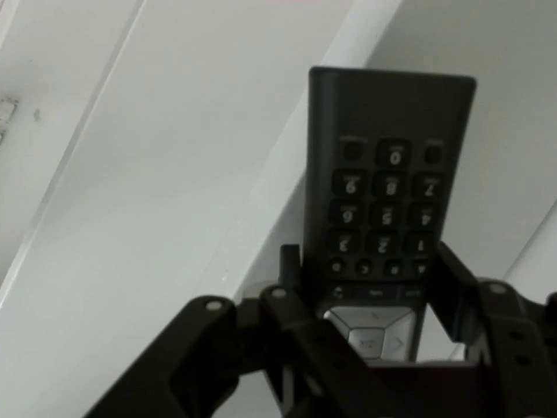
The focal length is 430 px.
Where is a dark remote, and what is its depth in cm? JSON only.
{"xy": [389, 115], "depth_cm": 12.2}
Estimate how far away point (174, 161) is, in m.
0.44
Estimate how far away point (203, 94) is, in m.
0.42
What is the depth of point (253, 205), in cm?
17.5
